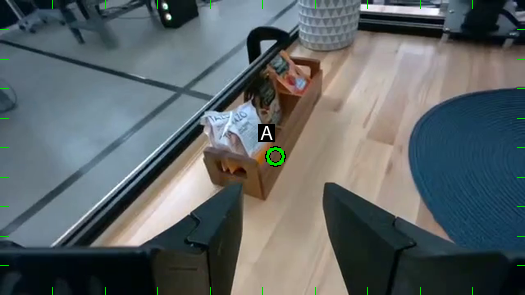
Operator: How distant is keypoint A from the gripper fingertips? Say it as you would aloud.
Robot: Twenty-two centimetres.
